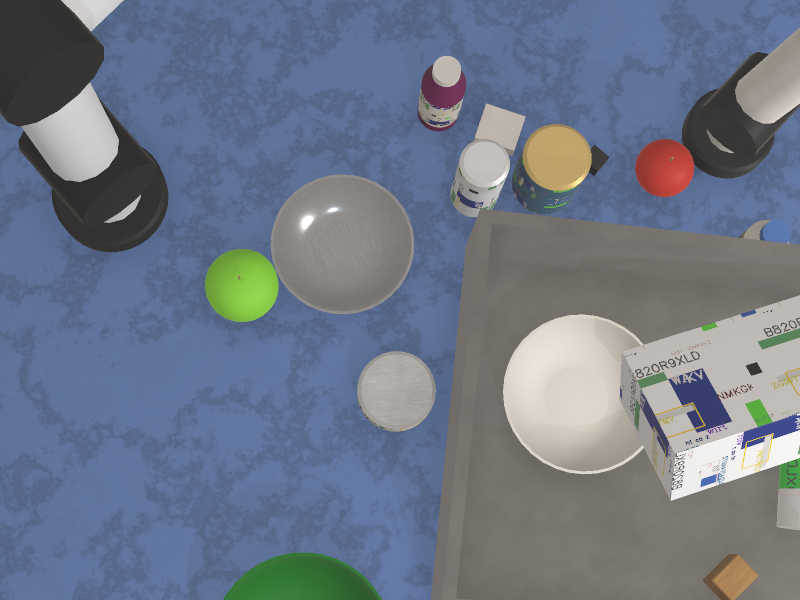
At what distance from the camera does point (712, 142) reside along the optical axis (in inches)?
63.74

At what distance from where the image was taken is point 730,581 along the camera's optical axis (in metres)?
1.521

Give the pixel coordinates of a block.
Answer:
(500, 127)

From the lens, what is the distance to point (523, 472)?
5.164 ft

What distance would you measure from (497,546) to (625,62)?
576 millimetres

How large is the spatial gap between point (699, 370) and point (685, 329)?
0.200 m

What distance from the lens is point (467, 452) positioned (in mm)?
1408

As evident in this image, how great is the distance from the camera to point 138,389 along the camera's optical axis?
157.7cm

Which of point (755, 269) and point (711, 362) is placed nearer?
point (711, 362)

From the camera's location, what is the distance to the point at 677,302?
5.305ft

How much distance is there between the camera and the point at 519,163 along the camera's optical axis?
1.561 metres

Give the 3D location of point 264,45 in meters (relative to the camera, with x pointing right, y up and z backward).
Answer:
(-0.156, 0.293, -1.657)

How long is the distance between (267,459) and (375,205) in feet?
1.000

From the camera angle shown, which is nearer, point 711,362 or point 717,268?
point 711,362

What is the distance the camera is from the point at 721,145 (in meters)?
1.608

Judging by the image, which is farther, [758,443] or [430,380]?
[430,380]

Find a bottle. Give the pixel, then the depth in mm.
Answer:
[441, 94], 1539 mm

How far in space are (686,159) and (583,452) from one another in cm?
34.4

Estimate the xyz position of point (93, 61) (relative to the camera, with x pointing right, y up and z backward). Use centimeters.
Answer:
(-24.3, 18.9, -113.9)
